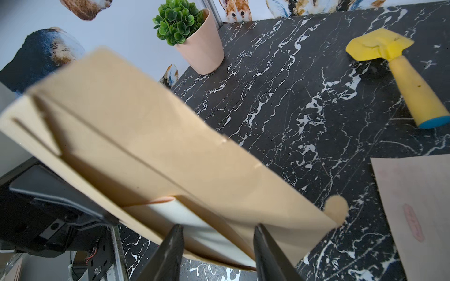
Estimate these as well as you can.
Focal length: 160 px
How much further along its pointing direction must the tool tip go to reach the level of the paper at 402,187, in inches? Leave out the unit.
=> 3.2
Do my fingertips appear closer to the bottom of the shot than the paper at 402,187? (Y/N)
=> Y
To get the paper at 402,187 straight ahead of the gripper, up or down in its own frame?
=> down
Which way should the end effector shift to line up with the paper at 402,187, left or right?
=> right
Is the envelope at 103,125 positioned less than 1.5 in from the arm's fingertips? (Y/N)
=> N
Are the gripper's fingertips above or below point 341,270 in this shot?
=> above
